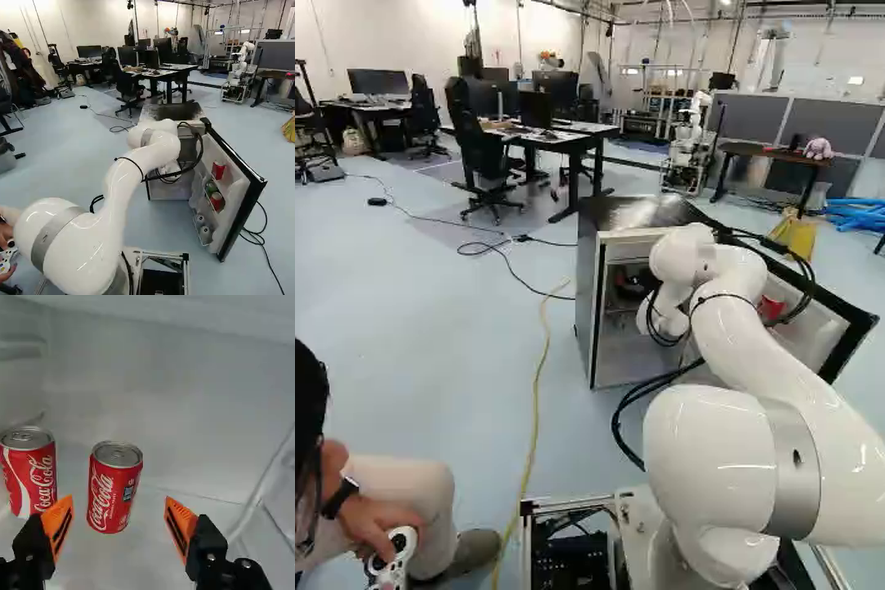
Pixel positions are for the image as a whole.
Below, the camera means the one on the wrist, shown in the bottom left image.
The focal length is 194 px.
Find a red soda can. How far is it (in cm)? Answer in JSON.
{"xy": [114, 488], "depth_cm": 20.8}
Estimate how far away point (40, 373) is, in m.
0.267
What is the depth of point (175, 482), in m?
0.341
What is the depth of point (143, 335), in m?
0.241
